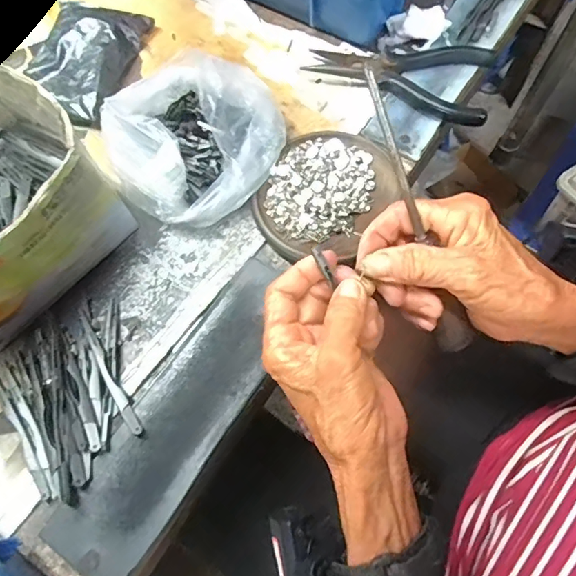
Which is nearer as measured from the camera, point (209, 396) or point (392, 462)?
point (392, 462)

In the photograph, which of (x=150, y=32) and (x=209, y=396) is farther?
(x=150, y=32)

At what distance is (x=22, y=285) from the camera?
0.982 feet

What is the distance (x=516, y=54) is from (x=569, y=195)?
0.48 metres

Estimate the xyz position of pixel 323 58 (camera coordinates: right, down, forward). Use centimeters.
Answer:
(3.2, -20.1, 41.9)

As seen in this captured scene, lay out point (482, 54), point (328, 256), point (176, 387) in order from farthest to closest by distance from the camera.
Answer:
point (482, 54)
point (176, 387)
point (328, 256)

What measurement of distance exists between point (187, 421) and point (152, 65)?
0.32m

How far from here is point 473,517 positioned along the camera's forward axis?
1.093 feet

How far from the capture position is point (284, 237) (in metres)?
0.35

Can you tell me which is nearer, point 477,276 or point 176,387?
point 477,276

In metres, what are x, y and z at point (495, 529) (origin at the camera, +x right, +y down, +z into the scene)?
(0.135, 0.157, 0.316)

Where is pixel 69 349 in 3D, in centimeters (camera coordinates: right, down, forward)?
(-15.0, 4.2, 32.8)

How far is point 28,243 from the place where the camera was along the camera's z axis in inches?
10.92

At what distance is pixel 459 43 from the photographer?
0.42 m

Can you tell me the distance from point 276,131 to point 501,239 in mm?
185

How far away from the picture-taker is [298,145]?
37.5 centimetres

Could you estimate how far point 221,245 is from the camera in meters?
0.36

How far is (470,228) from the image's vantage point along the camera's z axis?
0.26m

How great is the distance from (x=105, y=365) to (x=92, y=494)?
7.9cm

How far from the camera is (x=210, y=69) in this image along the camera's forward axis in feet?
1.18

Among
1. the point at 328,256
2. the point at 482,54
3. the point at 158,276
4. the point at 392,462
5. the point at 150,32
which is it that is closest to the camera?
the point at 392,462

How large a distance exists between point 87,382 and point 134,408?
39 mm
